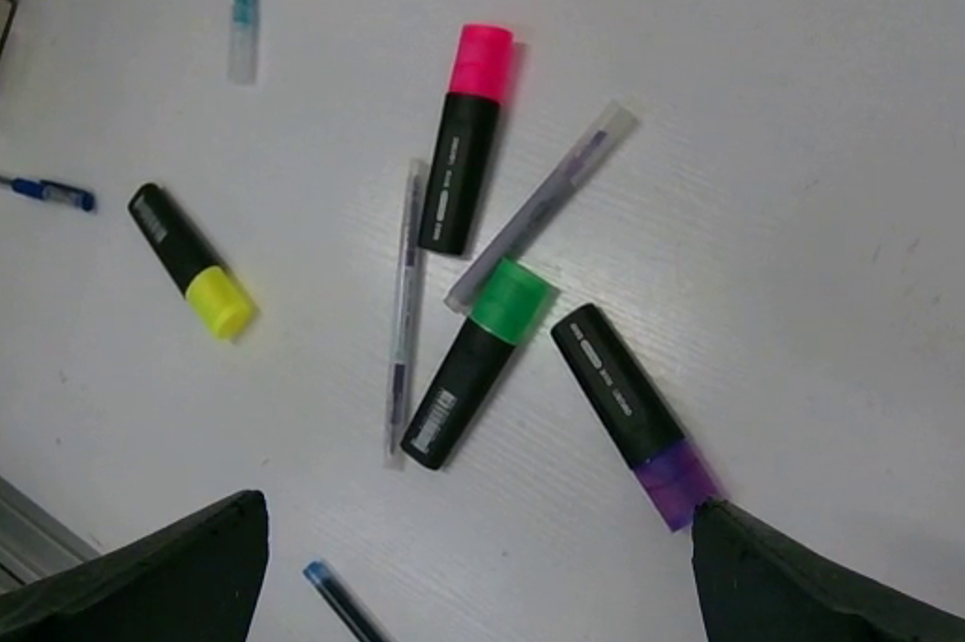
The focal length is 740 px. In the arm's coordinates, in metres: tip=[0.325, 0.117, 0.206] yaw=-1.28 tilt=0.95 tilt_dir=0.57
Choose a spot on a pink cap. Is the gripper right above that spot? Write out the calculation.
Pink cap: pixel (486, 45)
Spot straight below the gripper: (643, 470)
Offset right in the image ≈ -0.070 m
Offset up in the image ≈ 0.193 m
Image right, in the arm's axes = (cos(yaw), sin(yaw)) = (cos(-1.28), sin(-1.28)) = (0.287, -0.958)
Image up, in the arm's axes = (-sin(yaw), cos(yaw)) = (0.958, 0.287)
Move = offset right × image right + offset up × image up = -0.070 × (0.287, -0.958) + 0.193 × (0.958, 0.287) = (0.165, 0.122) m
Goal = tip + move = (0.325, 0.117) + (0.165, 0.122) = (0.490, 0.239) m
Distance to move = √(0.165² + 0.122²) = 0.205 m
Lined up (within 0.02 m)? 0.205 ≥ 0.02, so no
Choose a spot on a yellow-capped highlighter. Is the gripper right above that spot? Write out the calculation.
Yellow-capped highlighter: pixel (195, 270)
Spot straight below the gripper: (643, 470)
Offset right in the image ≈ -0.243 m
Offset up in the image ≈ 0.103 m
Image right, in the arm's axes = (cos(yaw), sin(yaw)) = (cos(-1.28), sin(-1.28)) = (0.287, -0.958)
Image up, in the arm's axes = (-sin(yaw), cos(yaw)) = (0.958, 0.287)
Move = offset right × image right + offset up × image up = -0.243 × (0.287, -0.958) + 0.103 × (0.958, 0.287) = (0.029, 0.262) m
Goal = tip + move = (0.325, 0.117) + (0.029, 0.262) = (0.354, 0.379) m
Distance to move = √(0.029² + 0.262²) = 0.264 m
Lined up (within 0.02 m)? 0.264 ≥ 0.02, so no
